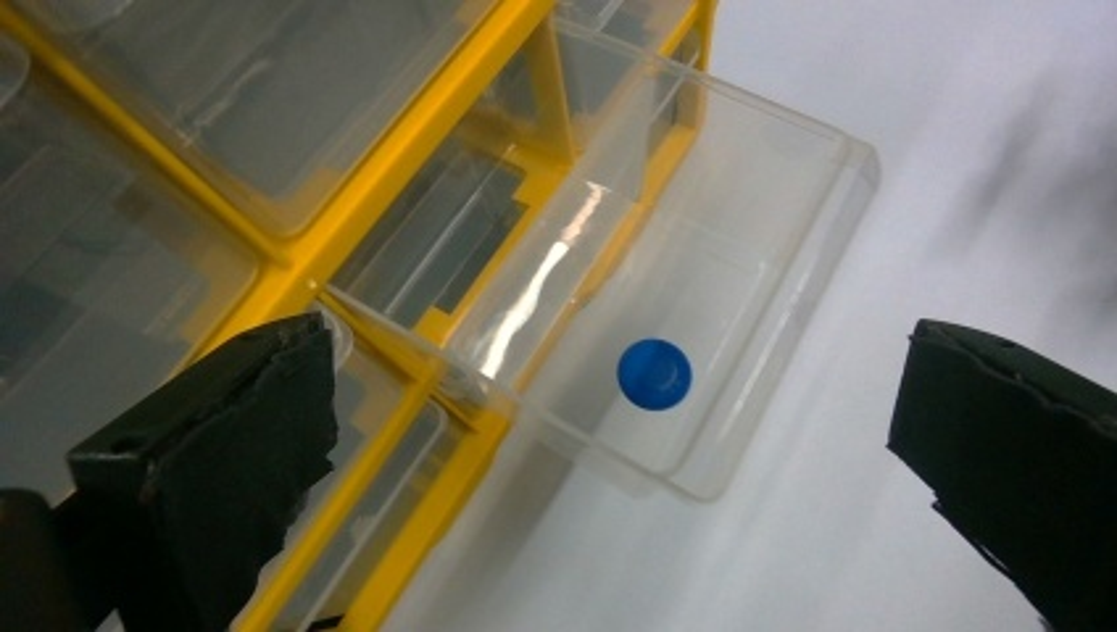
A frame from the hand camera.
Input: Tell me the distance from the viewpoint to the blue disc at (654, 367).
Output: 22.2 cm
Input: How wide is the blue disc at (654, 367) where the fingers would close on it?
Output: 2.8 cm
